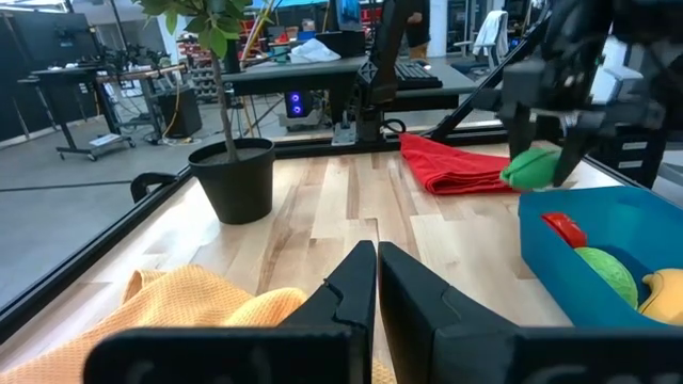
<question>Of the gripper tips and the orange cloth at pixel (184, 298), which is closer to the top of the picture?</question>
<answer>The gripper tips are closer to the top edge than the orange cloth at pixel (184, 298).</answer>
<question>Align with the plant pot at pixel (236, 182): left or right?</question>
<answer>Left.</answer>
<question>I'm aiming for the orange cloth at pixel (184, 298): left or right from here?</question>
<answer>Looks like left.</answer>
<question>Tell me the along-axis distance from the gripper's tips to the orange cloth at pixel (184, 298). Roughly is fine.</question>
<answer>Roughly 17 cm ahead of the tips.</answer>
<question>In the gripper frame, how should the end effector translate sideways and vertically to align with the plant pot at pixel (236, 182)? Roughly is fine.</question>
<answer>Go 16 cm left and 9 cm down.</answer>
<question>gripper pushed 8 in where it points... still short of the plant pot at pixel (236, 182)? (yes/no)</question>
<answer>yes</answer>
